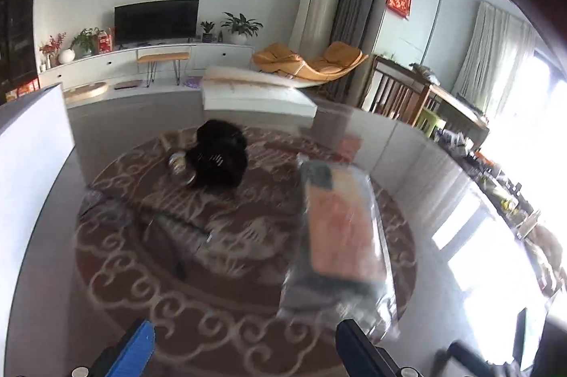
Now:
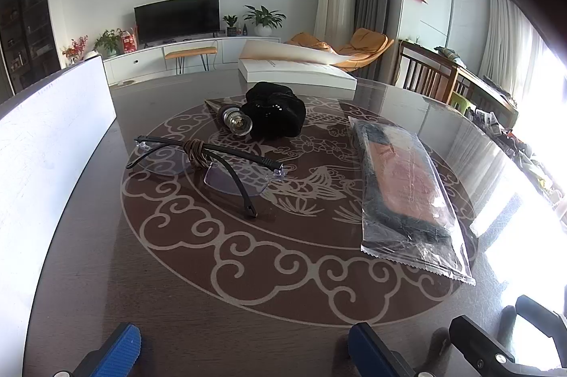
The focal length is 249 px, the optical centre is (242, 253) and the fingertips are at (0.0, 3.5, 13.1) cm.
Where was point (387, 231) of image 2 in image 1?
[308, 294]
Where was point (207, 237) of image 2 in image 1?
[144, 297]
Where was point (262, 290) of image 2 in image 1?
[187, 348]
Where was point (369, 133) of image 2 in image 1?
[313, 178]
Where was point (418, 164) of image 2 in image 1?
[359, 213]
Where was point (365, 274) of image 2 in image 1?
[281, 334]
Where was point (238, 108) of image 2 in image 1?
[184, 153]
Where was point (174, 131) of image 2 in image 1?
[124, 171]
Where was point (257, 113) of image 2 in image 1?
[198, 165]
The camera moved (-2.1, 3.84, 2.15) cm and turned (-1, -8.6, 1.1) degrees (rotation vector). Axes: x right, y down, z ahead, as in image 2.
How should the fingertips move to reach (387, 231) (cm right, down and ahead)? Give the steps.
Match in image 1: (308, 294)
Lens distortion: too large to triangulate
Depth by eye ≈ 13.9 cm
Right of the camera ≈ 9.3 cm
Down from the camera ≈ -1.4 cm
From the fingertips = (right, down, depth) - fingertips = (9.3, -1.4, 13.9) - (0.0, 3.5, 13.1) = (9.3, -4.9, 0.8) cm
Between the fingers? no
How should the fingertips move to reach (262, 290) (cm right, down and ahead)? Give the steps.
Match in image 1: (187, 348)
Lens distortion: too large to triangulate
Depth by eye ≈ 12.8 cm
Right of the camera = (x - centre x) · depth / focal length = (262 - 242) · 12.8 / 249 = 1.0 cm
Down from the camera = (y - centre y) · depth / focal length = (290 - 253) · 12.8 / 249 = 1.9 cm
From the fingertips = (right, down, depth) - fingertips = (1.0, 1.9, 12.8) - (0.0, 3.5, 13.1) = (1.0, -1.6, -0.3) cm
Between the fingers? maybe
